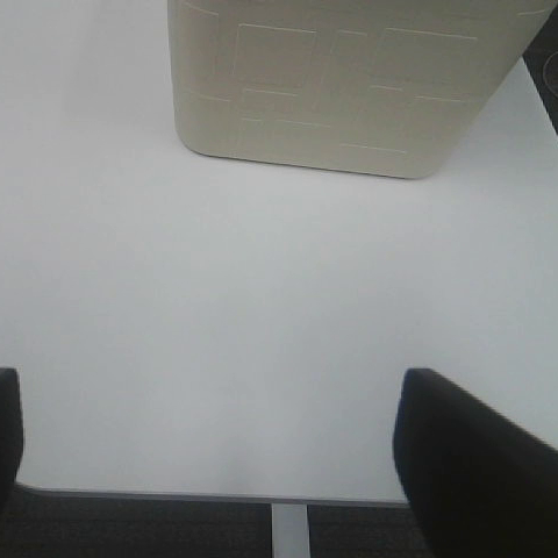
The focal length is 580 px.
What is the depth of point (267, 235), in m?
0.430
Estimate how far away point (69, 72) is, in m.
0.535
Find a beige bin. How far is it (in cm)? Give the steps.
Position in the image: (349, 81)
Edges: (172, 89), (496, 89)
Span in pixels = 496 - 172 = 324 px
Real span ≈ 21.6 cm
Distance = focal length * real span / span in pixels = 580 * 21.6 / 324 = 38.7 cm
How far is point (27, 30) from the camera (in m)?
0.571
